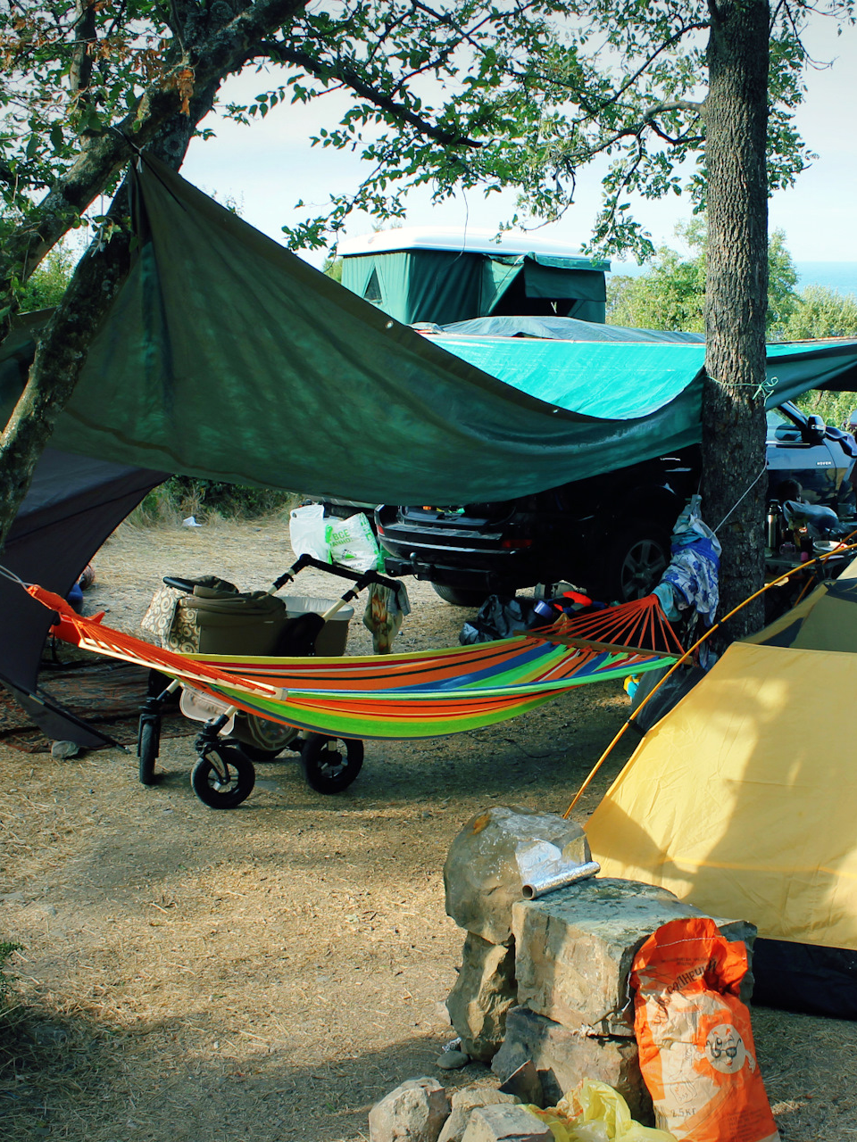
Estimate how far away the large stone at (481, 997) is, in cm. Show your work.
Opposite edges: (511, 937), (474, 1059)
True span ≈ 32.9 cm
Span in the image = √((511 − 474)² + (1059 − 937)²) = 127 px
Focal length ≈ 1110 px
Depth = focal length × true span / span in the image = 1110 × 32.9 / 127 = 287.6 cm
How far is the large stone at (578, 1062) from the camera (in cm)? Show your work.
Opposite edges: (491, 1060), (652, 1104)
True span ≈ 39.5 cm
Span in the image = √((652 − 491)² + (1104 − 1060)²) = 167 px
Depth = focal length × true span / span in the image = 1110 × 39.5 / 167 = 262.5 cm
